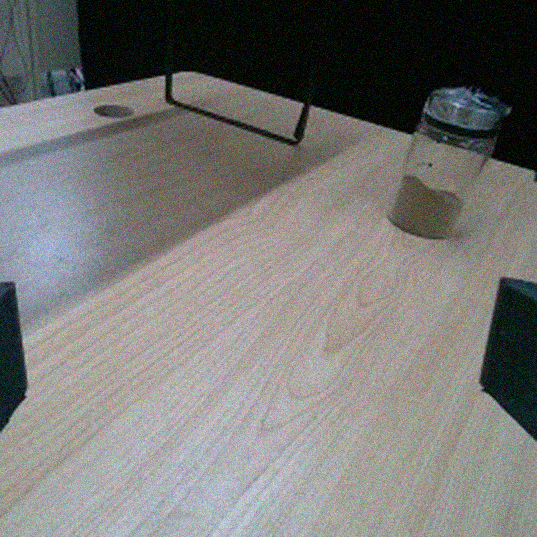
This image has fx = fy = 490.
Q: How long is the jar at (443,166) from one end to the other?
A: 0.124 metres
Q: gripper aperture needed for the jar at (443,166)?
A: 0.058 metres
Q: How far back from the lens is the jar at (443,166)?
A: 0.404 metres
